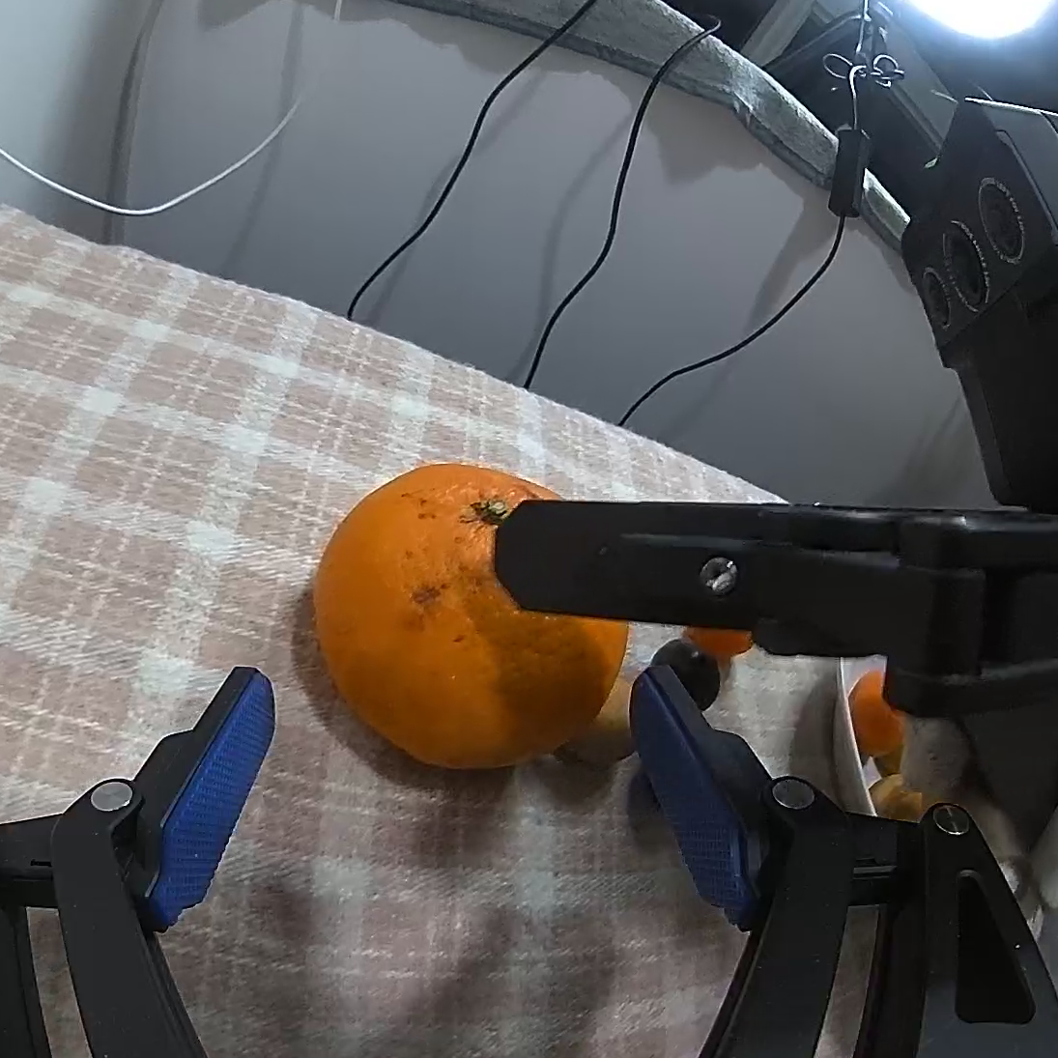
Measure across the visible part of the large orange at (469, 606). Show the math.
Physical size ≈ 6.7 cm
Edges: (464, 462), (476, 770)
Size in the image = sqrt((476 - 464)^2 + (770 - 462)^2) = 308 px
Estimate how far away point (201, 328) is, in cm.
18.8
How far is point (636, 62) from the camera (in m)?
0.27
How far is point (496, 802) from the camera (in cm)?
13.8
